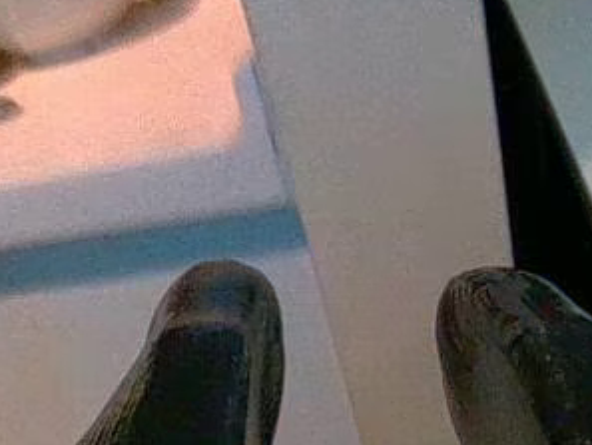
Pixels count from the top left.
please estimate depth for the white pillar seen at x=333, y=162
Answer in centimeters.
35.0 centimetres or so.
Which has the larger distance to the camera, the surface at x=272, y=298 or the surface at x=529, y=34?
The surface at x=529, y=34 sits farther back.
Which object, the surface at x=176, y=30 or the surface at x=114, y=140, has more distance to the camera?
Probably the surface at x=176, y=30.
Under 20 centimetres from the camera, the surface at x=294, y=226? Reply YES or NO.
NO
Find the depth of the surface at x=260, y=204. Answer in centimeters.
Looks like 36.6 centimetres.
